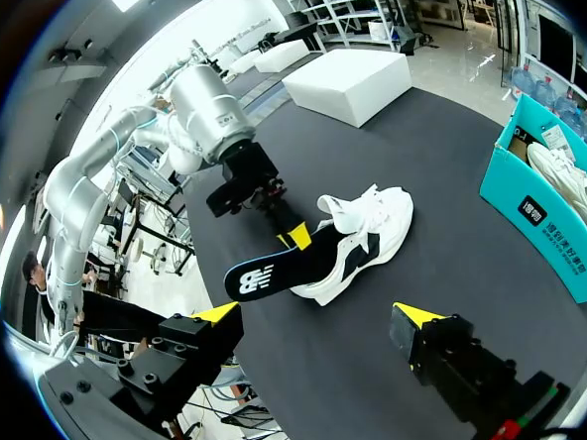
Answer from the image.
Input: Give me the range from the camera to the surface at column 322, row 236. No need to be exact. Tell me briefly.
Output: Roughly 14 inches from the viewpoint.
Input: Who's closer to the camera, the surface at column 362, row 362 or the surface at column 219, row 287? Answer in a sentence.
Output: It's the surface at column 362, row 362.
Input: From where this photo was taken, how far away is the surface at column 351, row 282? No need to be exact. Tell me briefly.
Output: Depth: 15 inches.
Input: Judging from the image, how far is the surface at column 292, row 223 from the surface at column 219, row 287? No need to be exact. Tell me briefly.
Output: 15 inches
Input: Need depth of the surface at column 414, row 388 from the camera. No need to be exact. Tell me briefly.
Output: Close to 9 inches.
